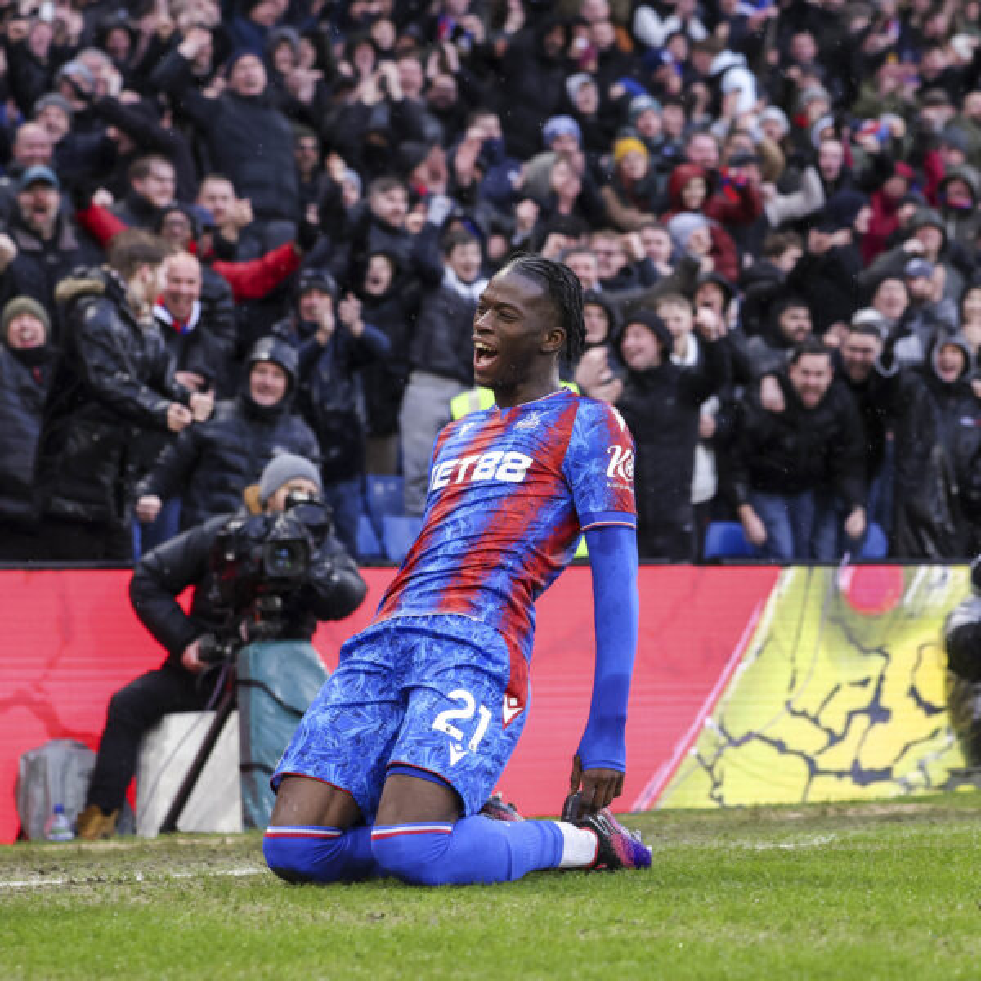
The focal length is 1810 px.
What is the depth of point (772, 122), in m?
16.109
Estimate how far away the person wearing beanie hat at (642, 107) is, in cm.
1577.3
